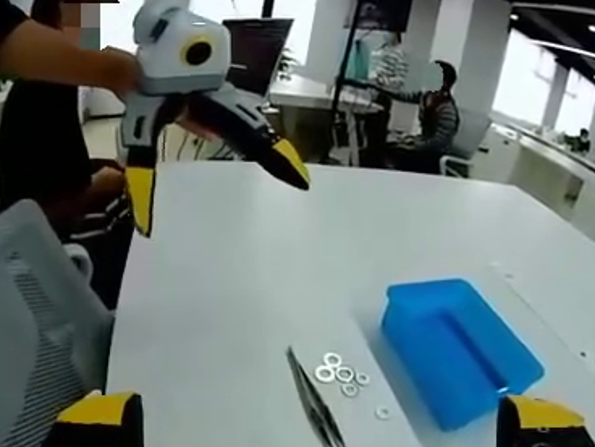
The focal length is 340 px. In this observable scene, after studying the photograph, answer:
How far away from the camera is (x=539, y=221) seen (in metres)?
0.801

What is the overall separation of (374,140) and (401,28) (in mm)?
1022

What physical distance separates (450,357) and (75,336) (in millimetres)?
398

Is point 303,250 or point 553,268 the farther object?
point 553,268

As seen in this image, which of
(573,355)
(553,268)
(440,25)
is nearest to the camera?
(573,355)

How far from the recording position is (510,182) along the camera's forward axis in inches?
109.24

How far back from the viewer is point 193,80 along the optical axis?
0.260 m

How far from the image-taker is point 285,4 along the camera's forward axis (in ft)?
12.371

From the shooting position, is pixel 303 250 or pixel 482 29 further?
pixel 482 29

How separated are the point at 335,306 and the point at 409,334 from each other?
106mm

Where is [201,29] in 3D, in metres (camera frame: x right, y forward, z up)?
(-0.077, 0.230, 0.152)

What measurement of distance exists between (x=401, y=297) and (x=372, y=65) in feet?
6.097

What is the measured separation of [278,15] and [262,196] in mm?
4145

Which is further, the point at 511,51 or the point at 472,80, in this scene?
the point at 511,51

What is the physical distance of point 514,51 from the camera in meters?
4.126

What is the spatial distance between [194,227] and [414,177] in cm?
63.9

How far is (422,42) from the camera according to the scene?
426.6cm

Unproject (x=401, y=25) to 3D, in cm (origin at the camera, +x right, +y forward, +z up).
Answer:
(55.0, 159.9, 111.0)

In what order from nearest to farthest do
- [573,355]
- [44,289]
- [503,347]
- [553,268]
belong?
[44,289] < [503,347] < [573,355] < [553,268]

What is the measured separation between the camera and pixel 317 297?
1.335 feet

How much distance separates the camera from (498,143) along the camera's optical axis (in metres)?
2.883

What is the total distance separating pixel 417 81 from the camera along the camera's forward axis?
219.1 centimetres

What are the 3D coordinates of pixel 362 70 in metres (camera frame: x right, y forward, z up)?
(0.370, 1.847, 0.908)
